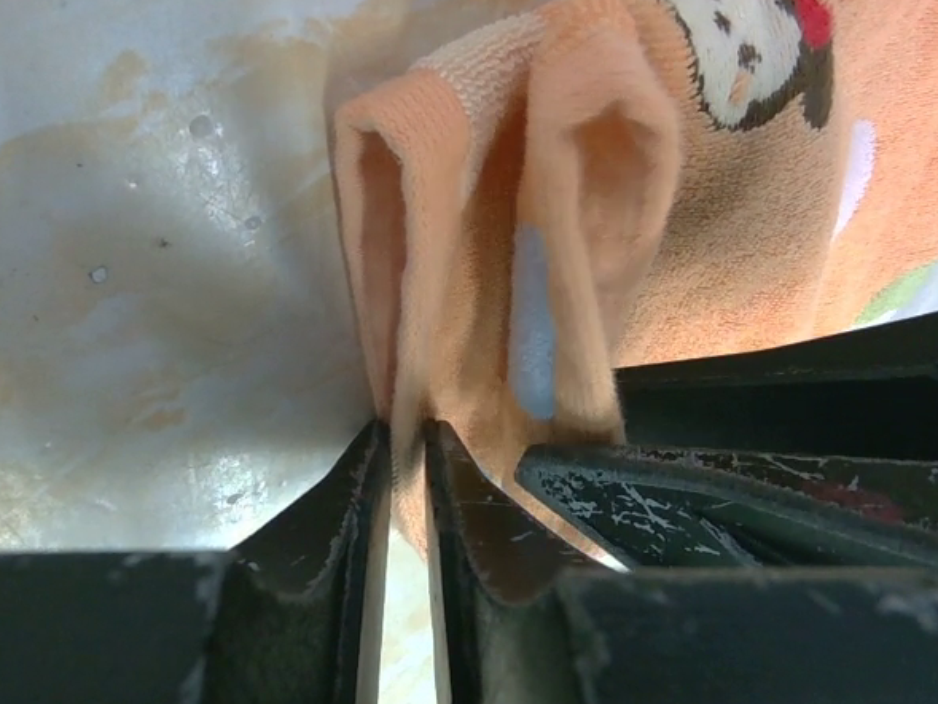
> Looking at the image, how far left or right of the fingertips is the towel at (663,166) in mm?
44 mm right
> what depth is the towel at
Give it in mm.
Roughly 117 mm
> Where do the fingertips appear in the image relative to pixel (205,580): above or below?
Above
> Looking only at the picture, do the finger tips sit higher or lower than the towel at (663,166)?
Lower
